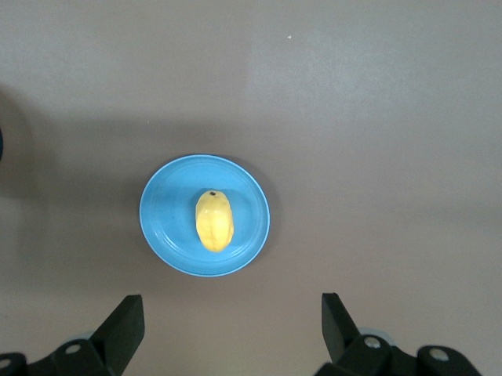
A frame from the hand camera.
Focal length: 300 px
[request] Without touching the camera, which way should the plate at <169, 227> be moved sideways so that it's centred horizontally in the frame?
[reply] right
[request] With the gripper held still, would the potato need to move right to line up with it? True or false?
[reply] True.
